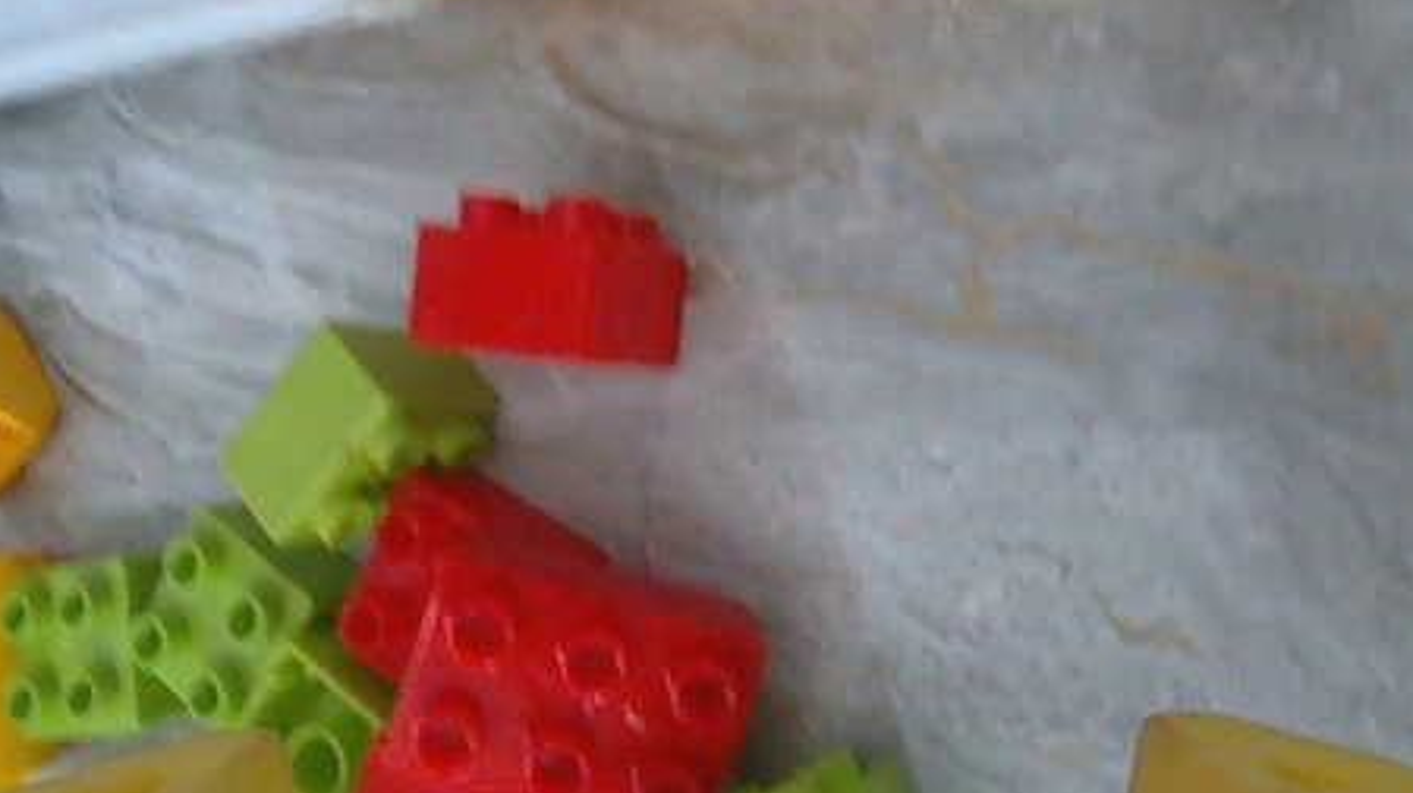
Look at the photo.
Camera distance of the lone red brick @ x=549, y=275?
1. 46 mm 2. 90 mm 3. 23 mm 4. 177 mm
4
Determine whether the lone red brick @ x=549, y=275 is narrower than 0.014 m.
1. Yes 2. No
2
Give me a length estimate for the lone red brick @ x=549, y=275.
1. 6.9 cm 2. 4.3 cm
2
